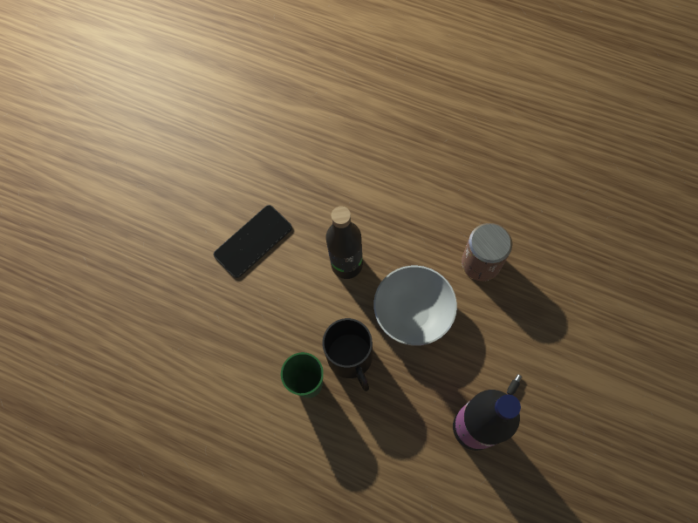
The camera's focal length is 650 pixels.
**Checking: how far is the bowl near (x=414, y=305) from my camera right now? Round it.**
119 cm

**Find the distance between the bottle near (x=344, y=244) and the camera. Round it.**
107 cm

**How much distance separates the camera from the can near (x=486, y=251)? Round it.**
111 cm

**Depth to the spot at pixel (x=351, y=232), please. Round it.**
105 cm

